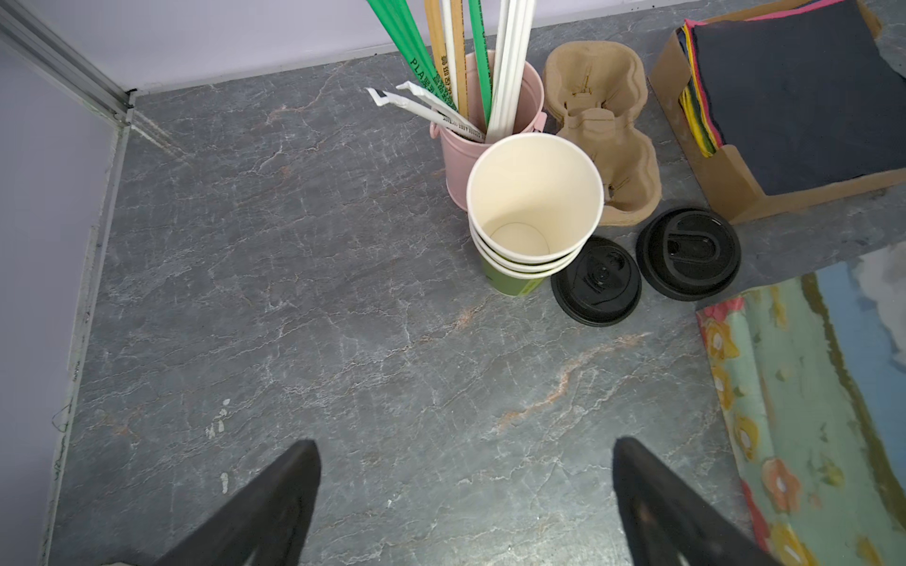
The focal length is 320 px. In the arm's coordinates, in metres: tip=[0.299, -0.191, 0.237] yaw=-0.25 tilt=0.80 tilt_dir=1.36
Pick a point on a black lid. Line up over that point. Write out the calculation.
Black lid: at (599, 284)
Spot straight below the gripper: (464, 418)
Offset right in the picture ~ 0.135 m
Offset up in the picture ~ 0.116 m
Picture right, in the arm's axes = (cos(yaw), sin(yaw)) = (cos(-0.25), sin(-0.25)) = (0.969, -0.247)
Picture up, in the arm's axes = (-sin(yaw), cos(yaw)) = (0.247, 0.969)
Move = offset right * picture right + offset up * picture up = 0.135 * (0.969, -0.247) + 0.116 * (0.247, 0.969) = (0.159, 0.079) m
Target = tip + move = (0.299, -0.191) + (0.159, 0.079) = (0.458, -0.112) m
Length of the move = sqrt(0.159**2 + 0.079**2) = 0.178 m
Lined up before moving (within 0.02 m)? 0.178 >= 0.02, so no
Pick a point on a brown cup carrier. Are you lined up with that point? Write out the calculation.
Brown cup carrier: at (596, 91)
Spot straight below the gripper: (464, 418)
Offset right in the picture ~ 0.166 m
Offset up in the picture ~ 0.346 m
Picture right, in the arm's axes = (cos(yaw), sin(yaw)) = (cos(-0.25), sin(-0.25)) = (0.969, -0.247)
Picture up, in the arm's axes = (-sin(yaw), cos(yaw)) = (0.247, 0.969)
Move = offset right * picture right + offset up * picture up = 0.166 * (0.969, -0.247) + 0.346 * (0.247, 0.969) = (0.246, 0.294) m
Target = tip + move = (0.299, -0.191) + (0.246, 0.294) = (0.545, 0.103) m
Length of the move = sqrt(0.246**2 + 0.294**2) = 0.383 m
Lined up (within 0.02 m)? 0.383 >= 0.02, so no
